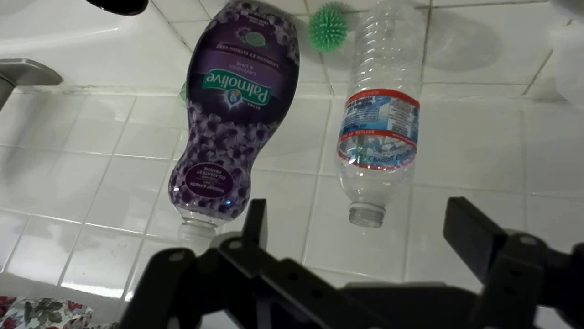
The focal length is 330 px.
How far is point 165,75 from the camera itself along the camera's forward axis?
0.494 m

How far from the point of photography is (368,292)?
9.2 cm

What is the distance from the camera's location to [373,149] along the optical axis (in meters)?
0.247

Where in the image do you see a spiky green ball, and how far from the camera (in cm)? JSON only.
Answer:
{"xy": [327, 29], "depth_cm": 30.8}

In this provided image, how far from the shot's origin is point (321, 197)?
405 mm

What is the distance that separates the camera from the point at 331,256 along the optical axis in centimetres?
37.4

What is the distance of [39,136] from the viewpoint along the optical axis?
1.941 feet

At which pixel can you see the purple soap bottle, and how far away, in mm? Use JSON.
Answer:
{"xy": [232, 105], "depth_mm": 292}

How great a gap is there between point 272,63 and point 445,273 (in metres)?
0.267

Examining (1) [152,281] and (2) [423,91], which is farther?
(2) [423,91]

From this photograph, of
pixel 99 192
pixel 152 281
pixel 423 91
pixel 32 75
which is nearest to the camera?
pixel 152 281

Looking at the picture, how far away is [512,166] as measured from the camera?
355 millimetres

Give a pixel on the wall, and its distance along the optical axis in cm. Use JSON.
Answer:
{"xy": [469, 146], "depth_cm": 37.6}

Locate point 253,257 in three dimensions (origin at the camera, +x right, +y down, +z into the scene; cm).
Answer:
(-1.3, 2.9, 10.6)

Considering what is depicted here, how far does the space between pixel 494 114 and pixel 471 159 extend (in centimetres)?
6.2

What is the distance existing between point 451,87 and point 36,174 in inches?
25.24

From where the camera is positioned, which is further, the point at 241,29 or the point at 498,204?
the point at 498,204

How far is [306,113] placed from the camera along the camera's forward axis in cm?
45.9

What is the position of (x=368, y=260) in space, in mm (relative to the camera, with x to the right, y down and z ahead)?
(80, 101, 361)

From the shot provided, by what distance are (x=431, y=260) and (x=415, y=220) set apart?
0.141 ft

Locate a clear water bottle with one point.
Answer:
(378, 128)
